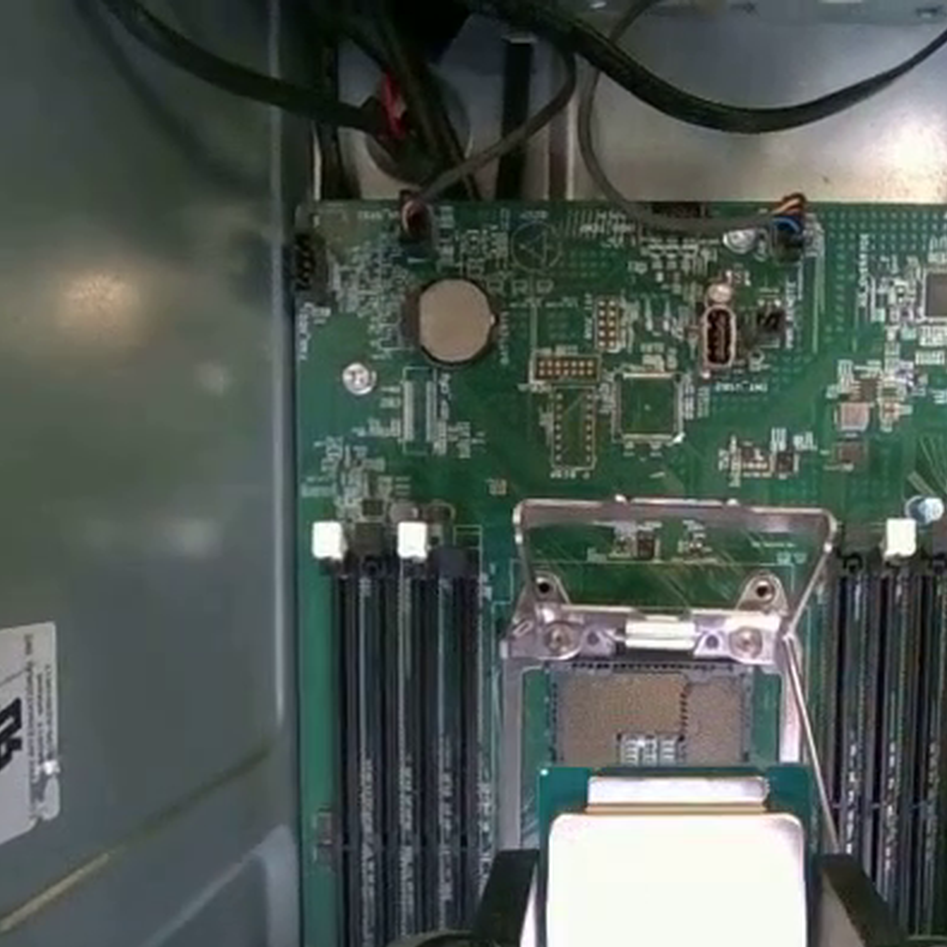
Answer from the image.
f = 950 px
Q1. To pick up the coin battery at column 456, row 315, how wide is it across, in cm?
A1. 2

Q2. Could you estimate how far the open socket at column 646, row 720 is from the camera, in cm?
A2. 24

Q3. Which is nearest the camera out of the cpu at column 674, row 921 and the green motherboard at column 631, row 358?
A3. cpu

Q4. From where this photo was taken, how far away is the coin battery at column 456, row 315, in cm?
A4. 23

